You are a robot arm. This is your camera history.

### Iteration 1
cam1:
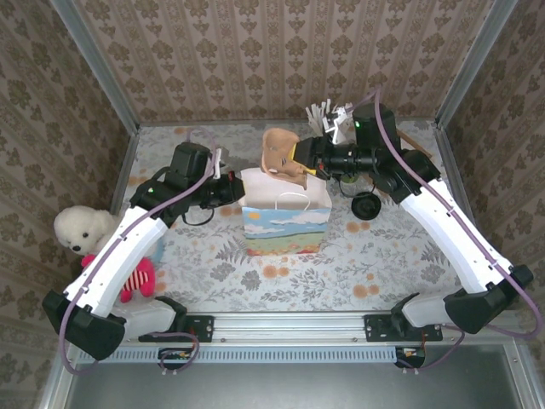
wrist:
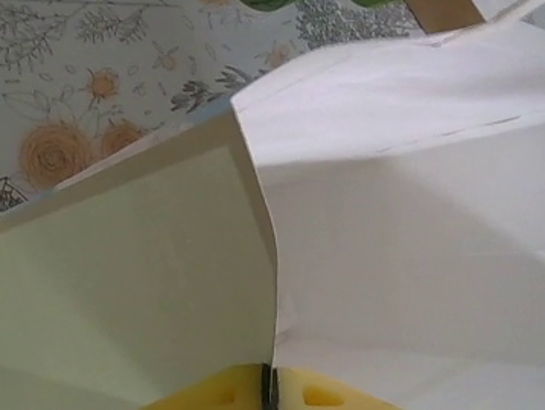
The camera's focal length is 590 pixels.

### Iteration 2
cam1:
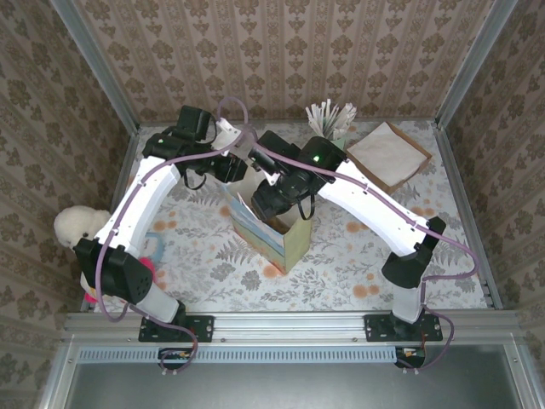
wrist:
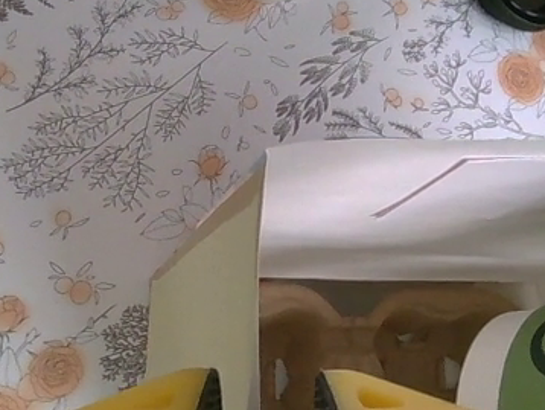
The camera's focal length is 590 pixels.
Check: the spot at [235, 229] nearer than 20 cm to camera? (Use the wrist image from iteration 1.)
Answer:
yes
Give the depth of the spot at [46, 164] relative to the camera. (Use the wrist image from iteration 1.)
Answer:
33 cm

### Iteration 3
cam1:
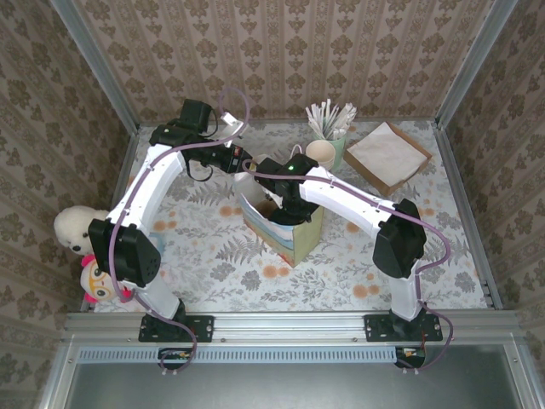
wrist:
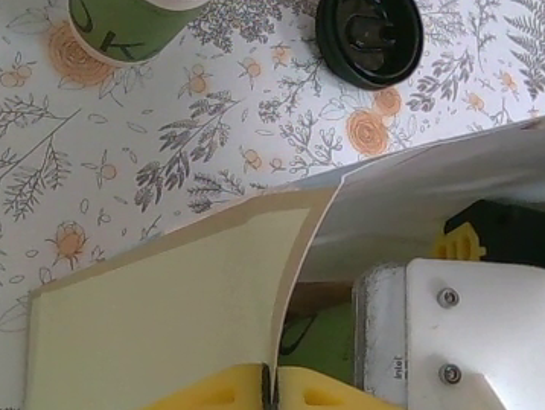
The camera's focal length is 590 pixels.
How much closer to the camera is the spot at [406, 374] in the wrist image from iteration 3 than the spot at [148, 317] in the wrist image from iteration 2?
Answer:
17 cm
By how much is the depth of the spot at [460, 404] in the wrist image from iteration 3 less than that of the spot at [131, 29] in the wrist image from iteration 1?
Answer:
21 cm
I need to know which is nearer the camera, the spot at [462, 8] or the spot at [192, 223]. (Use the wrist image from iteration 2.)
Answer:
the spot at [192, 223]
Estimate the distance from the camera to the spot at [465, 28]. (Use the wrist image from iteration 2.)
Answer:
43 cm
